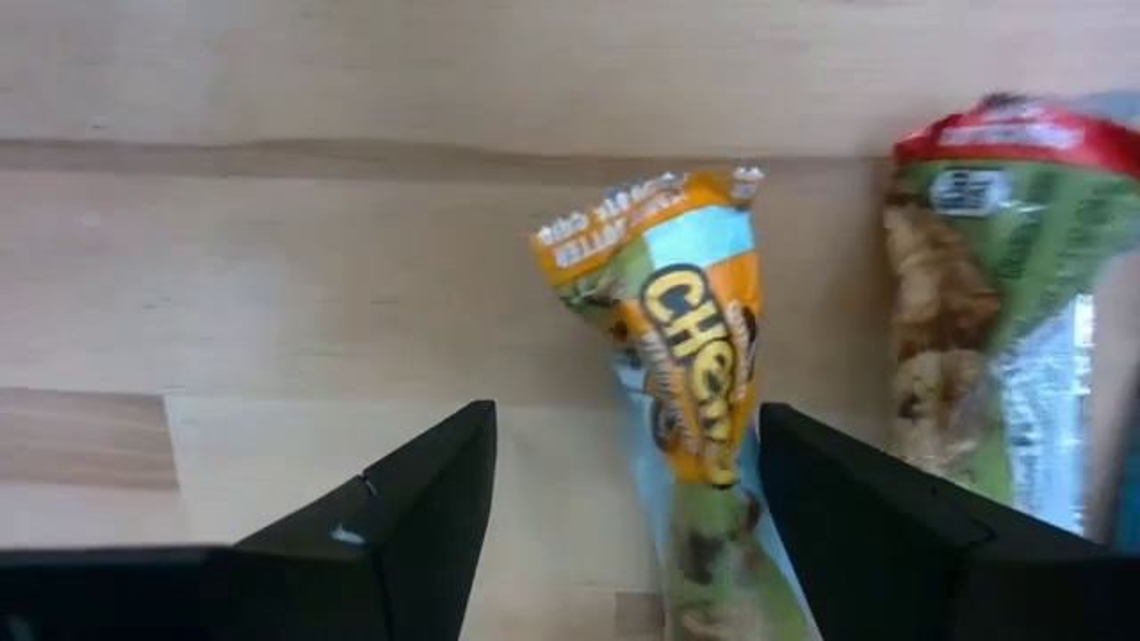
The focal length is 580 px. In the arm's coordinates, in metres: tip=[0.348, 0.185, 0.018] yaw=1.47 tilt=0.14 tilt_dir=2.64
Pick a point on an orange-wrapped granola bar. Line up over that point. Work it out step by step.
Orange-wrapped granola bar: at (686, 419)
Going straight down, the gripper lands at: (628, 426)
Error right in the image ≈ 0.006 m
Error up in the image ≈ 0.009 m
Image right, in the arm's axes = (cos(yaw), sin(yaw)) = (cos(1.47), sin(1.47)) = (0.101, 0.995)
Image up, in the arm's axes = (-sin(yaw), cos(yaw)) = (-0.995, 0.101)
Move = error right × image right + error up × image up = 0.006 × (0.101, 0.995) + 0.009 × (-0.995, 0.101) = (-0.008, 0.007) m
New position = tip + move = (0.348, 0.185) + (-0.008, 0.007) = (0.340, 0.192) m
Distance to move = √((-0.008)² + 0.007²) = 0.011 m
Lined up to begin with (within 0.02 m)? 0.011 < 0.02, so yes
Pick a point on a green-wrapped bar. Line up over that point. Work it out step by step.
Green-wrapped bar: at (989, 303)
Going straight down, the gripper lands at: (628, 426)
Error right in the image ≈ 0.059 m
Error up in the image ≈ 0.025 m
Image right, in the arm's axes = (cos(yaw), sin(yaw)) = (cos(1.47), sin(1.47)) = (0.101, 0.995)
Image up, in the arm's axes = (-sin(yaw), cos(yaw)) = (-0.995, 0.101)
Move = error right × image right + error up × image up = 0.059 × (0.101, 0.995) + 0.025 × (-0.995, 0.101) = (-0.019, 0.061) m
New position = tip + move = (0.348, 0.185) + (-0.019, 0.061) = (0.329, 0.246) m
Distance to move = √((-0.019)² + 0.061²) = 0.064 m
Lined up to begin with (within 0.02 m)? 0.064 ≥ 0.02, so no
